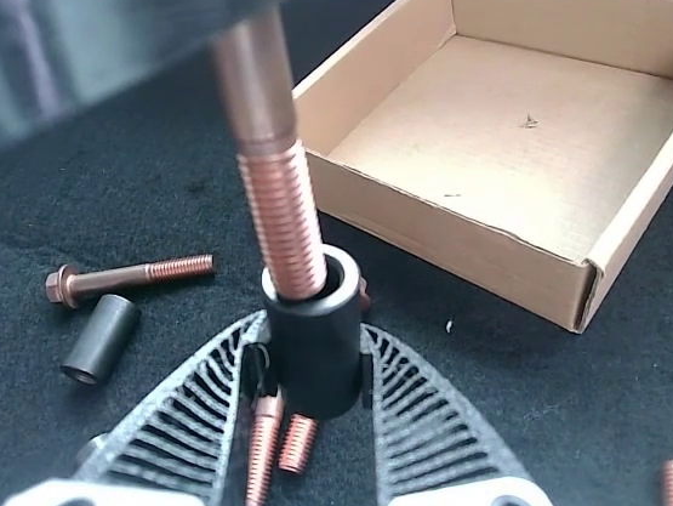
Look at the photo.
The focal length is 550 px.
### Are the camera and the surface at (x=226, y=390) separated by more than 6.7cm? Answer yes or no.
yes

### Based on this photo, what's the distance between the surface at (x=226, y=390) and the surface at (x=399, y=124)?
21.4cm

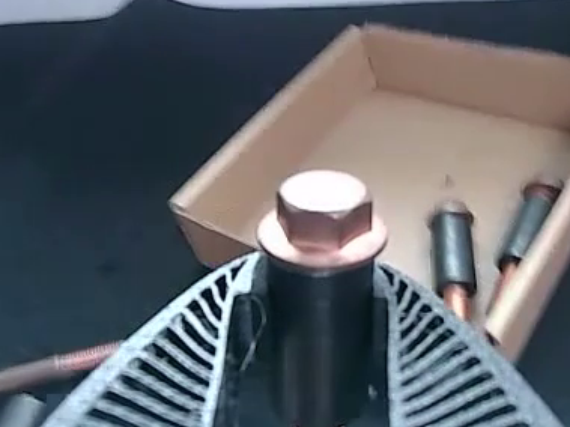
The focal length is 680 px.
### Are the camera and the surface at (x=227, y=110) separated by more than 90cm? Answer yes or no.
no

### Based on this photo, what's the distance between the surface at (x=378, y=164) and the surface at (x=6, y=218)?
21.1cm

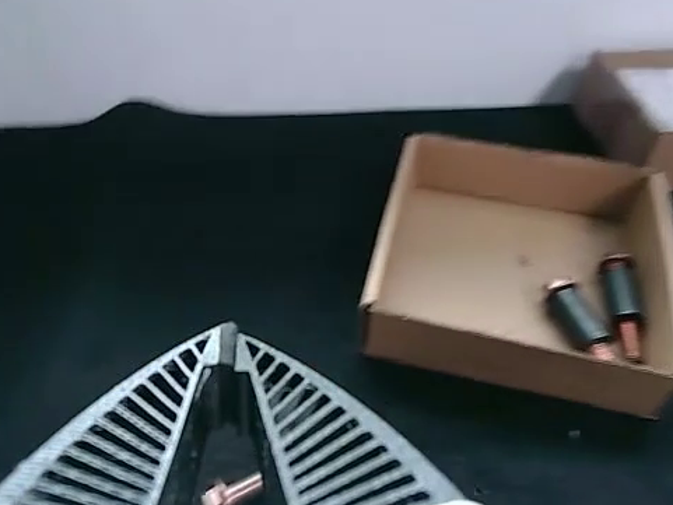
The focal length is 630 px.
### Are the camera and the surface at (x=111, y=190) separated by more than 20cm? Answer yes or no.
yes

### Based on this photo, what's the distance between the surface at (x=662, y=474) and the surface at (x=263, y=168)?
27.8cm

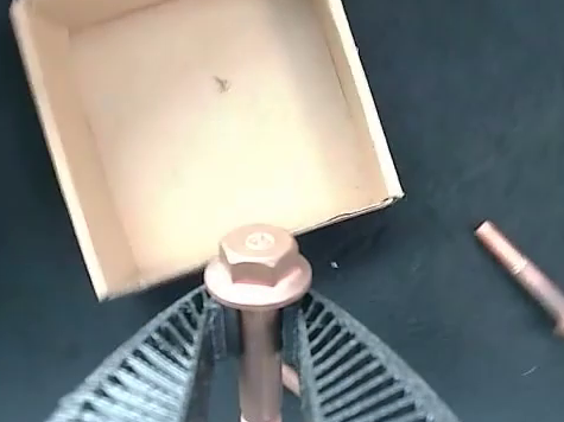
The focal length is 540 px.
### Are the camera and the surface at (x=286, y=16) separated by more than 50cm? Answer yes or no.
no

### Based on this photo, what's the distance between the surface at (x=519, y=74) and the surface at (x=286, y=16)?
12.9cm

